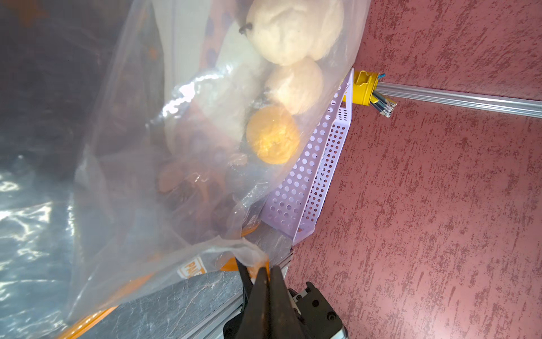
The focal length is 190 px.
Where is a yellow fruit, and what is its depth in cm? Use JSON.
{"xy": [271, 128], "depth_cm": 22.4}
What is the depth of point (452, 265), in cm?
63.4
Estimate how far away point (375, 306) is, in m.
0.691
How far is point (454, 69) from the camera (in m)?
0.597
